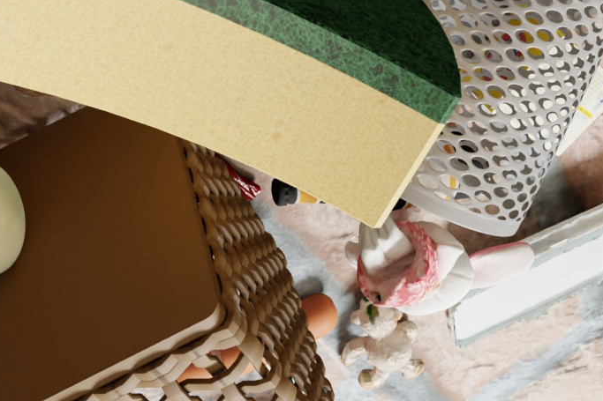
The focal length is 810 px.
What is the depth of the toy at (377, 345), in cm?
79.5
